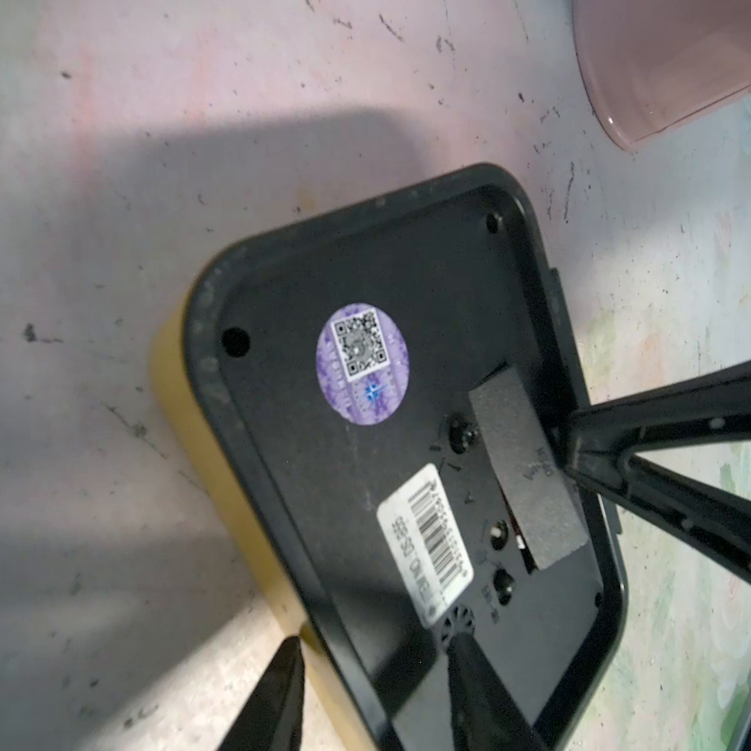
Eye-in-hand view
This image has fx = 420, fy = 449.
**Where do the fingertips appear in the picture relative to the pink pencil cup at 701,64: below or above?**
The fingertips appear below the pink pencil cup at 701,64 in the picture.

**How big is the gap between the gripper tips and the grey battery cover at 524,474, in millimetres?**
Around 58 millimetres to the grey battery cover at 524,474.

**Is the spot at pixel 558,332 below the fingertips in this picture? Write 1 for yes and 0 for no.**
0.

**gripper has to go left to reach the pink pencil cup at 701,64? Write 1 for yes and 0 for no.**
0

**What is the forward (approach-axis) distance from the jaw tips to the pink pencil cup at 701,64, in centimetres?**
Approx. 15.5 centimetres.

